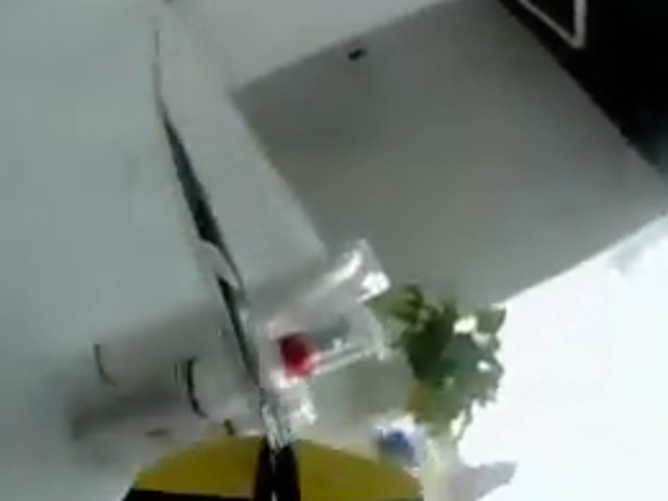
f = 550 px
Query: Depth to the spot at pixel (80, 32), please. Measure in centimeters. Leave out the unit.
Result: 50.8
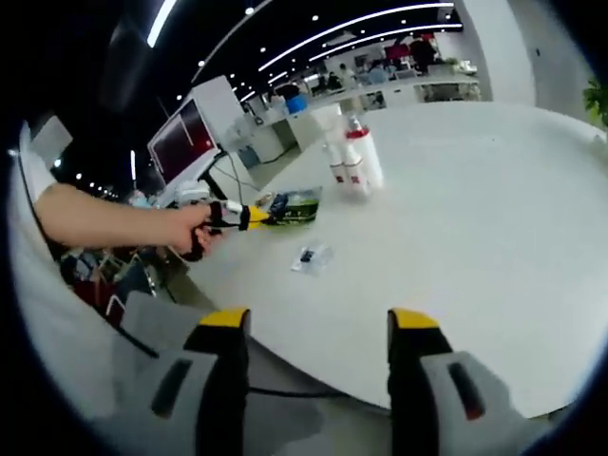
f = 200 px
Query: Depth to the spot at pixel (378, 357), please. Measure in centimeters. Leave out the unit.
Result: 16.1
